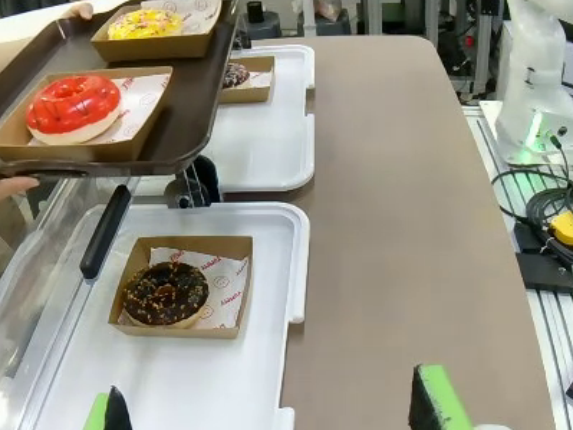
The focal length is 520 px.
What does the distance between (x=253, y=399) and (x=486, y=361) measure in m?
0.237

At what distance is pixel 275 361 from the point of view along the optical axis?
497 mm

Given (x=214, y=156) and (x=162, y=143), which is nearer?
(x=162, y=143)

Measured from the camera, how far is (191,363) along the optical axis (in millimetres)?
501

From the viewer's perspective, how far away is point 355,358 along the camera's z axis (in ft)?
1.648

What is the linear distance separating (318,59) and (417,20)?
6.884 ft

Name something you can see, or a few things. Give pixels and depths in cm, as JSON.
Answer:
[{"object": "chocolate donut", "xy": [164, 294], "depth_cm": 54.1}]

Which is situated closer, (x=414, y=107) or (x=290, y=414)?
(x=290, y=414)

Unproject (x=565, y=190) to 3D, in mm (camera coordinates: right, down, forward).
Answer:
(516, -49, 867)

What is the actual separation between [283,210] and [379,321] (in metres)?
0.184

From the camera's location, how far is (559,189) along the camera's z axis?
87.3 centimetres

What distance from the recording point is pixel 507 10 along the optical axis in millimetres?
2221

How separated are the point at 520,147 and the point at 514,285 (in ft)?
1.684

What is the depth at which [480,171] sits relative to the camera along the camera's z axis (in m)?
0.714

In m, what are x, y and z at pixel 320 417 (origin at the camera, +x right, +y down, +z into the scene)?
(0.035, 0.186, 0.457)

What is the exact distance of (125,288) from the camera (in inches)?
21.46

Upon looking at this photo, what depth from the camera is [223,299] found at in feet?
1.835

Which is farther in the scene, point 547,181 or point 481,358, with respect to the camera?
point 547,181
